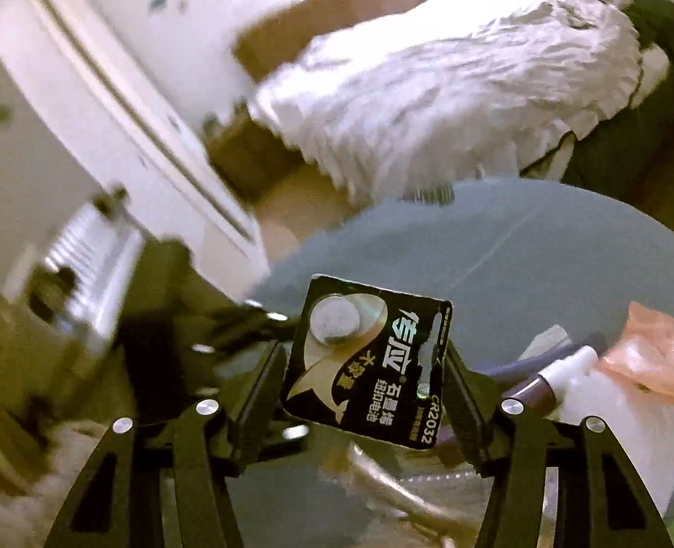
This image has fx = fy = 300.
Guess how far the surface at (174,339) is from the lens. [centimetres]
I'd estimate 11.3 centimeters.
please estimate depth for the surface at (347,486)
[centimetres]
Approximately 18.3 centimeters.
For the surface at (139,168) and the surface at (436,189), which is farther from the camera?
My answer is the surface at (139,168).
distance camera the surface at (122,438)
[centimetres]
Looks like 5.8 centimeters.
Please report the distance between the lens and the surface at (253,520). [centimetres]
I'd estimate 19.4 centimeters.
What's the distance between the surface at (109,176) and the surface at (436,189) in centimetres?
~82.7 centimeters
